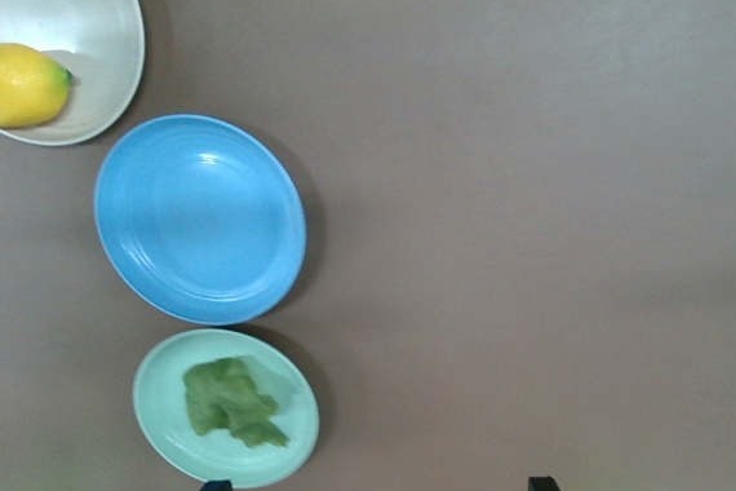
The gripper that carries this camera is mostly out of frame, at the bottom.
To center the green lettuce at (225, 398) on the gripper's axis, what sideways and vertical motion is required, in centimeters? left 18.4, then down 8.0
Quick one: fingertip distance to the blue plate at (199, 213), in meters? 0.400
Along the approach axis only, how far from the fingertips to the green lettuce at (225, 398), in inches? 13.7
